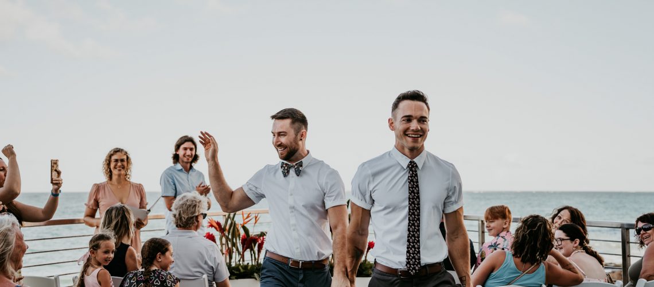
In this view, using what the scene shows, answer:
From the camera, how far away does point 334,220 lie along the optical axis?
272 centimetres

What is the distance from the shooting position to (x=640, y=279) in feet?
8.92

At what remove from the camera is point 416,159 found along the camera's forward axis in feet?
7.55

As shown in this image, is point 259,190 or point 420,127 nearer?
point 420,127

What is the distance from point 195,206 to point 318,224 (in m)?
0.98

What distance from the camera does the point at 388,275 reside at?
2.24 metres

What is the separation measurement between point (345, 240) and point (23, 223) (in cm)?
276

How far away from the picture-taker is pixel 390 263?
88.2 inches

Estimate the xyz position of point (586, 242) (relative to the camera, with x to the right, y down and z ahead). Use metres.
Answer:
(1.73, 0.66, 3.74)

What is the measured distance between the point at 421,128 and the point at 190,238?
171 cm

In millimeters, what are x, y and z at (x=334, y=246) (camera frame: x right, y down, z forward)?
(33, 477, 2592)

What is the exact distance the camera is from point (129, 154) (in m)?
4.96

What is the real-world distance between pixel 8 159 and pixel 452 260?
260 cm

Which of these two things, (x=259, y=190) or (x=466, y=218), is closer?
(x=259, y=190)

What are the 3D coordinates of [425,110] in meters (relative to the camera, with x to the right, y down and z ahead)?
(0.41, -0.14, 2.30)

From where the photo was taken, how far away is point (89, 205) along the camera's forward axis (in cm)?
470

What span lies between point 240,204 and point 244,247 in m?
2.82

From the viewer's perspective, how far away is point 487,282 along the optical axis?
9.91ft

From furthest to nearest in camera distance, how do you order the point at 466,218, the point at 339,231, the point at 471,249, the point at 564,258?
the point at 466,218, the point at 471,249, the point at 564,258, the point at 339,231

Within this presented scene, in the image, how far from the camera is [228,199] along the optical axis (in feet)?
9.34

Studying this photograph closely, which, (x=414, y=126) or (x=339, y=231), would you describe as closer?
(x=414, y=126)

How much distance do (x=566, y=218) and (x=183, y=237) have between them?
2.74 m

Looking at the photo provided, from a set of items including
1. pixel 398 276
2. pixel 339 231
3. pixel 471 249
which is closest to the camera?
pixel 398 276
